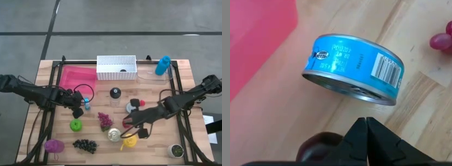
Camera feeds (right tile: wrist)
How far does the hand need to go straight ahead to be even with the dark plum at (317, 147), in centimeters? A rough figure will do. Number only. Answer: 3
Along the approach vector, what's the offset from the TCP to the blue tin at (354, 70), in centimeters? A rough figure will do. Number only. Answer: 2
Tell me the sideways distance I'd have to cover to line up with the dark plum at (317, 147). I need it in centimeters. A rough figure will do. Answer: 4 left
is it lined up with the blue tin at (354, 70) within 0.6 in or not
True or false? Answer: False.
